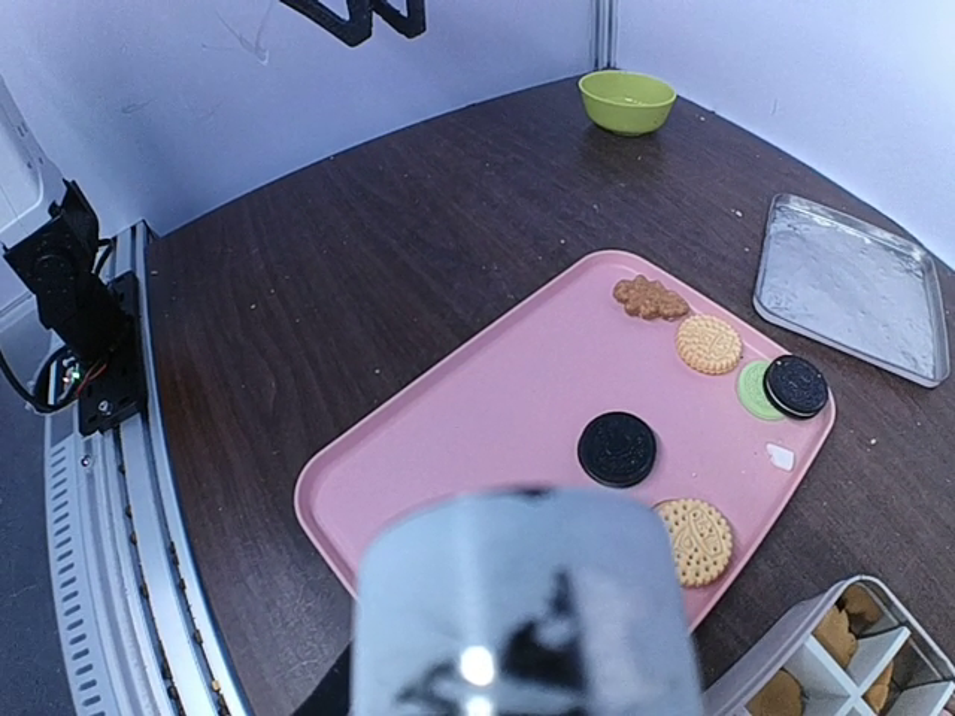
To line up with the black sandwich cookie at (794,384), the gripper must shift right.
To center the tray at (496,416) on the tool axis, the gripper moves 0.5 cm right and 7.4 cm down.
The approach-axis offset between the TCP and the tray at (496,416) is 20.9 cm.
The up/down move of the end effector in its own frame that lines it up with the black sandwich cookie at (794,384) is 4.4 cm down.
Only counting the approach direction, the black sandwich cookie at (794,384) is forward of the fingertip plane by 19.1 cm.
